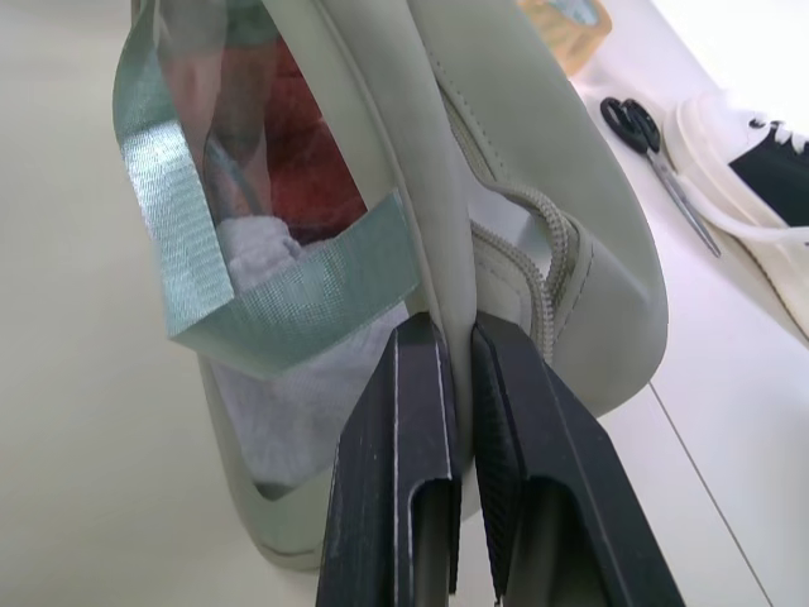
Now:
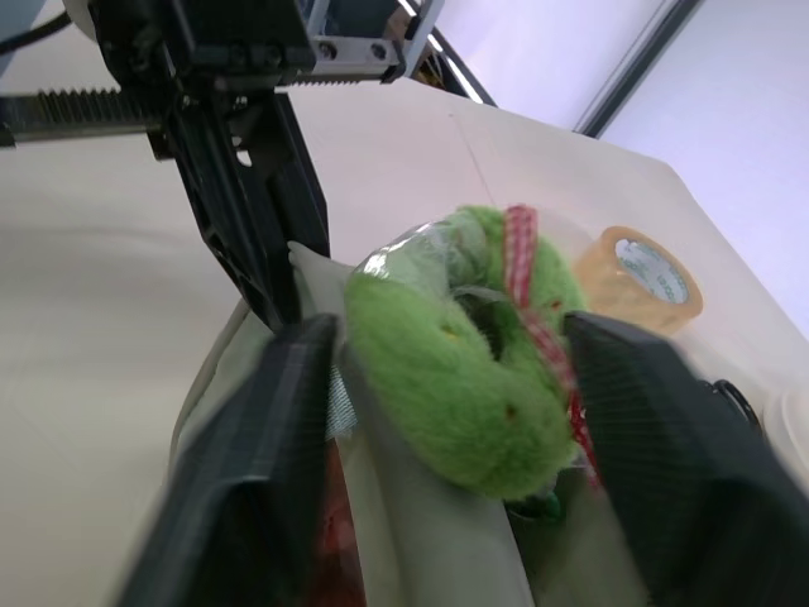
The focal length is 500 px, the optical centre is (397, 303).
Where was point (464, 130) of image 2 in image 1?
out of view
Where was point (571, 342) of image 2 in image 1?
on the gripper
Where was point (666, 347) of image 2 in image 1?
on the gripper
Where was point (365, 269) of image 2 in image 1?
out of view
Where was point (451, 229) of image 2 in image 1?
out of view
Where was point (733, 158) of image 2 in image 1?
out of view
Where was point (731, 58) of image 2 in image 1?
out of view
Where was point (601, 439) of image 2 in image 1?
on the gripper
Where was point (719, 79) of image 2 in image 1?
out of view
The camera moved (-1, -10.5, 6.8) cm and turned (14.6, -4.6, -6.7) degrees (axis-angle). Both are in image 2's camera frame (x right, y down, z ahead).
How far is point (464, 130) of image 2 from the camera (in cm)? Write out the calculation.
Same point in image 1: out of view, so can't triangulate
Depth ≈ 58.3 cm
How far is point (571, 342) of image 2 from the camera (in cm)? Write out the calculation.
Same point in image 1: it moves with the camera, so can't triangulate
Depth ≈ 9.7 cm
